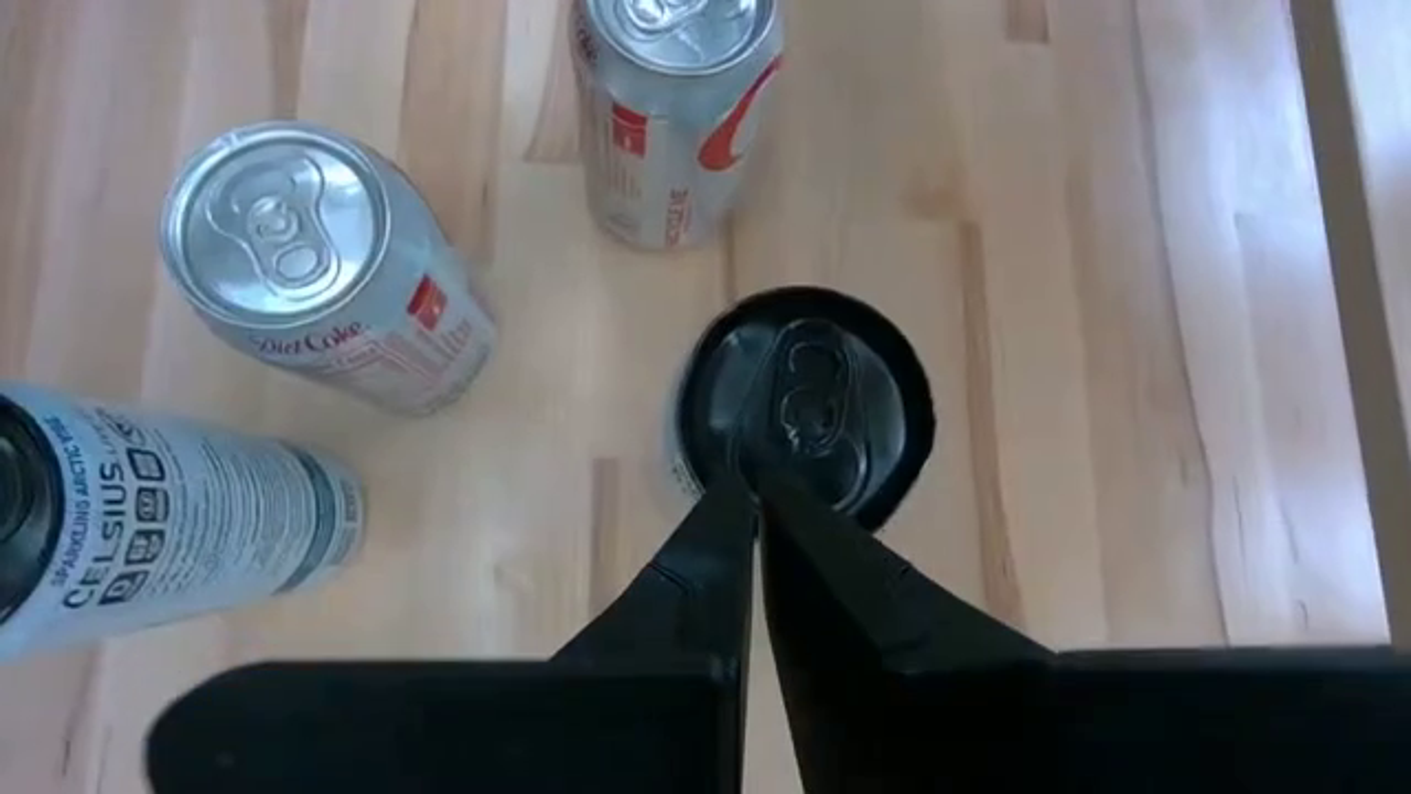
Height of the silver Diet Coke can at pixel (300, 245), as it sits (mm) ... 122
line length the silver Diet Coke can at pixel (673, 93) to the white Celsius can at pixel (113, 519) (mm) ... 165
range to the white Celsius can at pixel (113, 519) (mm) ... 141
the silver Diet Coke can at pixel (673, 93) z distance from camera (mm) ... 201
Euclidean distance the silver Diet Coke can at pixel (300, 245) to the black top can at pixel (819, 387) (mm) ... 131
